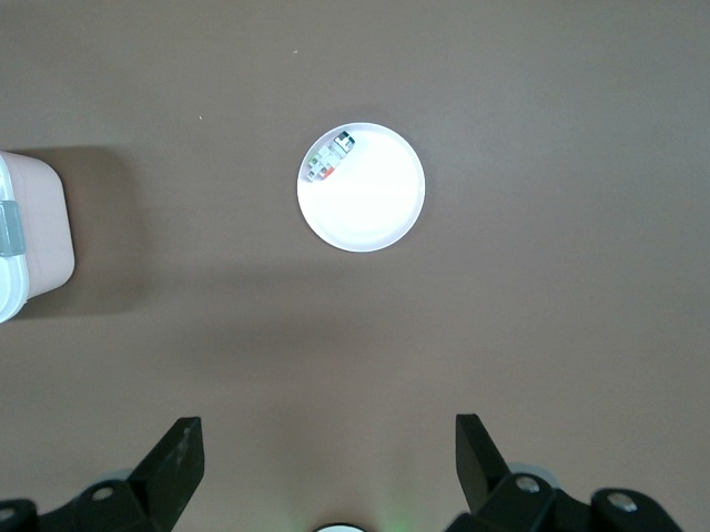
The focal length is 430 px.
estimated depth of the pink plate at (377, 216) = 64cm
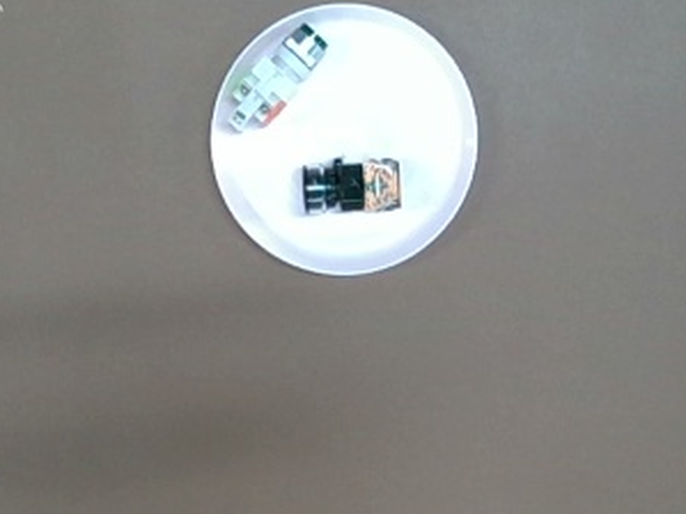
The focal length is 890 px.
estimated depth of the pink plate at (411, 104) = 62cm
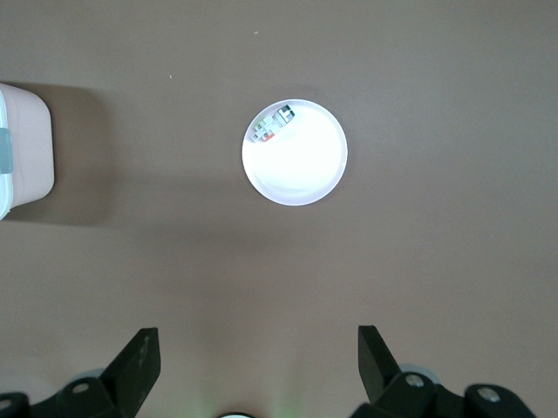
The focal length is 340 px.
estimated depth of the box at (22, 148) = 53cm
